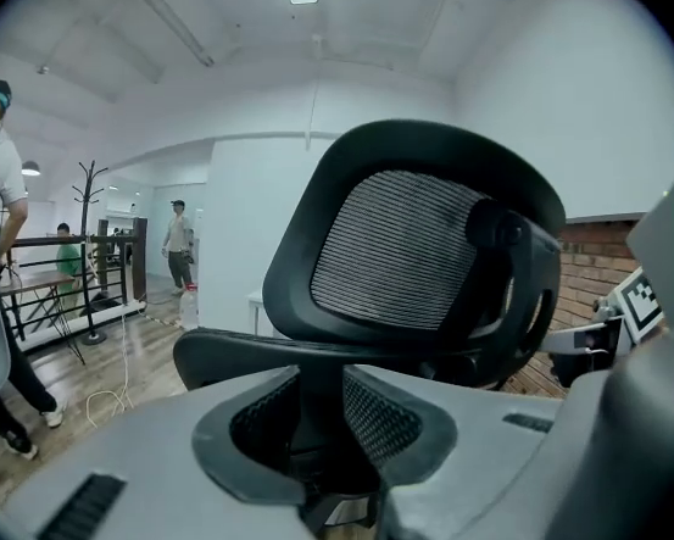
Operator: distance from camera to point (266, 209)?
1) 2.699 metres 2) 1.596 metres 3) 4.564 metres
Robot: 2
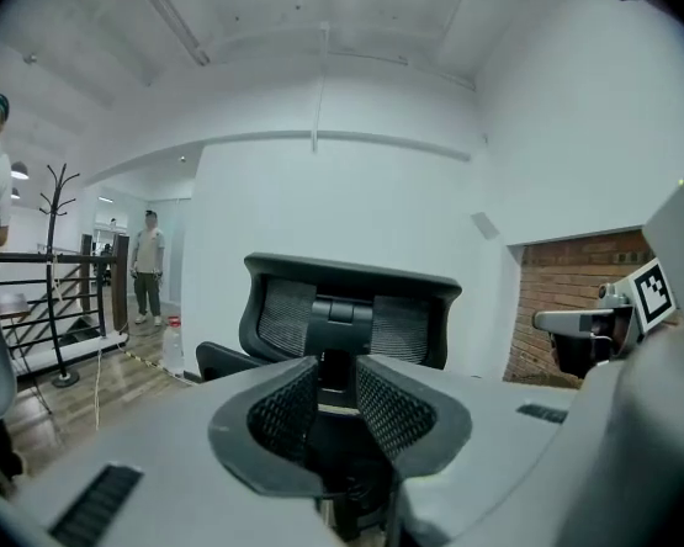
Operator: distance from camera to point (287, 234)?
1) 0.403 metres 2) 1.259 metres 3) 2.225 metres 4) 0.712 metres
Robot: 2
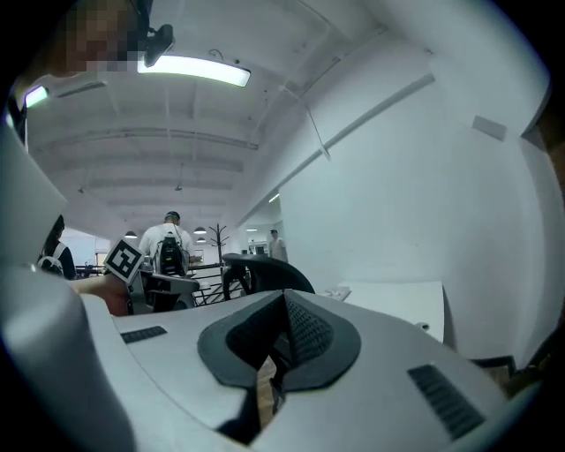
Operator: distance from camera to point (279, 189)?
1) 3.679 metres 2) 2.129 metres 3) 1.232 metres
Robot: 2
